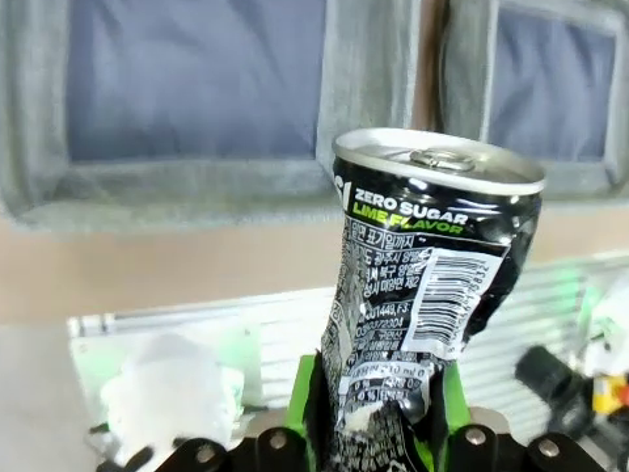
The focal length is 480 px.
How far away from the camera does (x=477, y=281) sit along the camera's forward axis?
110mm

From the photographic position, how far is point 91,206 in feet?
1.053

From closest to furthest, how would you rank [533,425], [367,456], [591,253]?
[367,456], [591,253], [533,425]

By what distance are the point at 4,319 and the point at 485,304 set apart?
0.415 m

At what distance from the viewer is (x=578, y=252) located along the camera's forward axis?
531 mm

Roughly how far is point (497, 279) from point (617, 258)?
838 millimetres

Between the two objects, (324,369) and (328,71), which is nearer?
(324,369)

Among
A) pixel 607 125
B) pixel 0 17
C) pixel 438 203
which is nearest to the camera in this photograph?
pixel 438 203

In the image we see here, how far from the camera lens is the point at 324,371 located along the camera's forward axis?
13.8 centimetres

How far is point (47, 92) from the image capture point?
1.022 feet

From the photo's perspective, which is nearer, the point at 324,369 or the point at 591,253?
the point at 324,369

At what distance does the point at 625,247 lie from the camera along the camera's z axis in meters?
0.561

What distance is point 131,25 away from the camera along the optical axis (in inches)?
12.56

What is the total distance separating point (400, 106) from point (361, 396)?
24.4 cm

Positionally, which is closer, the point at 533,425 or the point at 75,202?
the point at 75,202

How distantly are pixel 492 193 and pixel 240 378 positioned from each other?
1.821ft

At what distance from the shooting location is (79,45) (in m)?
0.312

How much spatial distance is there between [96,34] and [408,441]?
0.343m

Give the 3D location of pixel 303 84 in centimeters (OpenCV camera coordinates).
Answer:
(-1.0, -12.3, 37.2)

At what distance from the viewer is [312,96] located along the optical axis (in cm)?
37.7

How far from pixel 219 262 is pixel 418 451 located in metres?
0.306

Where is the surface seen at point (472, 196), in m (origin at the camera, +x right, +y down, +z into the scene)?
(0.034, -0.009, 0.098)

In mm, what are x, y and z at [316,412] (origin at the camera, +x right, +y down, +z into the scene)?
(0, 49, 127)
